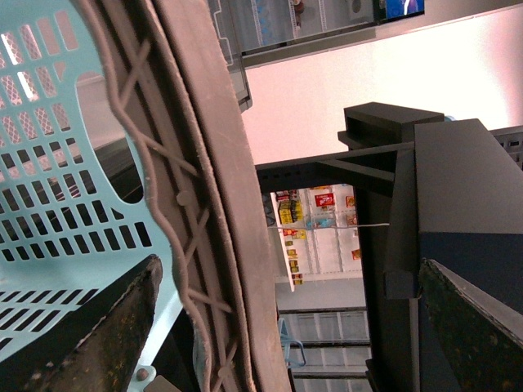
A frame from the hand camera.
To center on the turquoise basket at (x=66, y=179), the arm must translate left.
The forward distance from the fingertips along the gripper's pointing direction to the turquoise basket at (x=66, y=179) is 6.7in.
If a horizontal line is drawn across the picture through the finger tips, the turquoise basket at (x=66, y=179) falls above it.
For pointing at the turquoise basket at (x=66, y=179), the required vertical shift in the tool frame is down.
